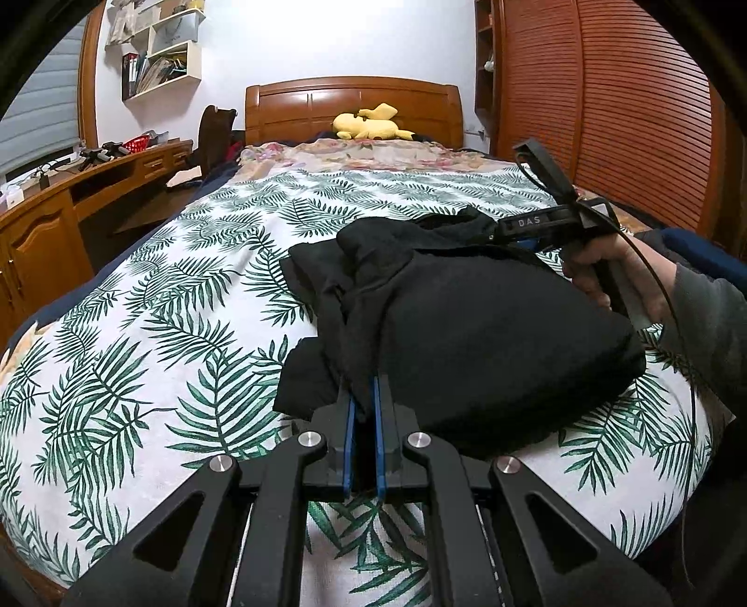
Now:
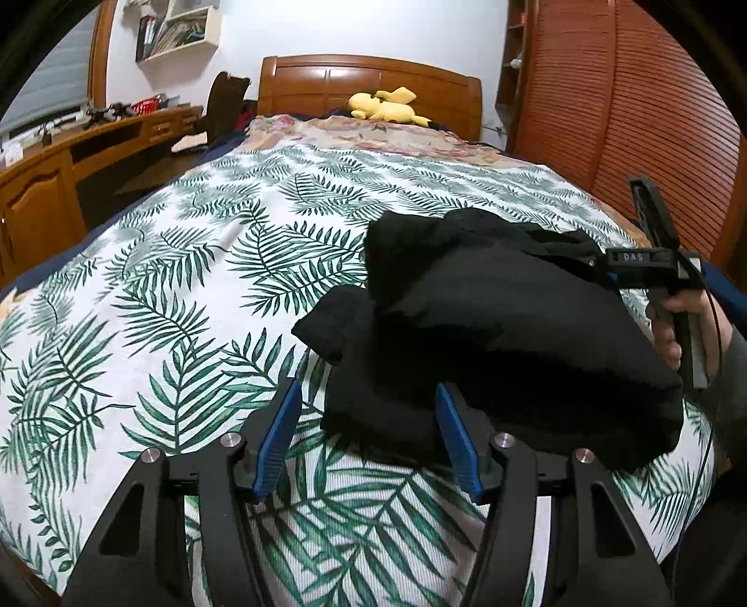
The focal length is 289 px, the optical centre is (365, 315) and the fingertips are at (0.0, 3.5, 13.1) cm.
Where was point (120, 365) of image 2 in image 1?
[157, 377]
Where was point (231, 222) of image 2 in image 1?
[241, 249]
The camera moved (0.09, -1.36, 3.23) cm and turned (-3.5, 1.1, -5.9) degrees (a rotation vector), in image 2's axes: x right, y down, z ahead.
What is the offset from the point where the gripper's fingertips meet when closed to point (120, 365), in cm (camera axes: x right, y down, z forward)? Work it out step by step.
In image 1: (157, 377)
Lens distortion: too large to triangulate
Depth ≈ 13.5 cm
Right of the camera ≈ -16.0 cm
Down from the camera ≈ 3.3 cm
From the fingertips = (right, down, depth) − fingertips = (-16.0, 3.3, 13.5) − (0.0, 3.5, 13.1) = (-16.0, -0.2, 0.4) cm
Between the fingers? no
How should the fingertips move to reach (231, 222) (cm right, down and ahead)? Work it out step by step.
In image 1: (241, 249)
Lens distortion: too large to triangulate
Depth ≈ 29.7 cm
Right of the camera ≈ -15.5 cm
Down from the camera ≈ -10.7 cm
From the fingertips = (right, down, depth) − fingertips = (-15.5, -10.7, 29.7) − (0.0, 3.5, 13.1) = (-15.5, -14.2, 16.6) cm
Between the fingers? no
